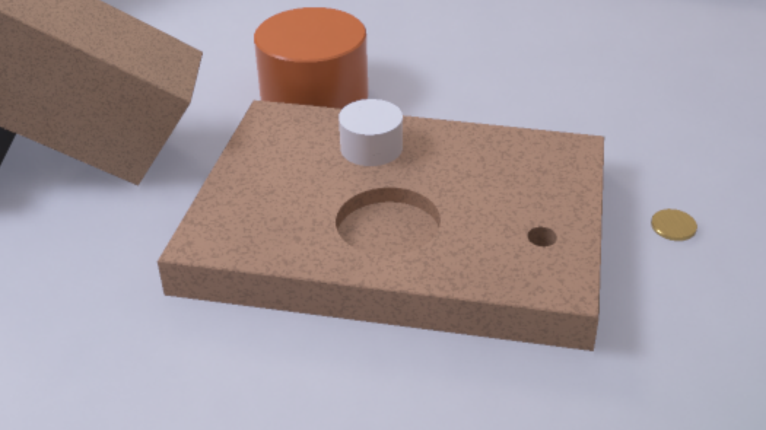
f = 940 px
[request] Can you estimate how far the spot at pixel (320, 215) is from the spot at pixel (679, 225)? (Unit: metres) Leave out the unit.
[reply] 0.144
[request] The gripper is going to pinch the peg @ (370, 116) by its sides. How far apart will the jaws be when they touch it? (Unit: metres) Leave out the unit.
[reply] 0.026
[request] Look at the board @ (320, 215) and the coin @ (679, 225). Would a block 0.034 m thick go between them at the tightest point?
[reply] No.
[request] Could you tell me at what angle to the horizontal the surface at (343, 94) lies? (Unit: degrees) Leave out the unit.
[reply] 90
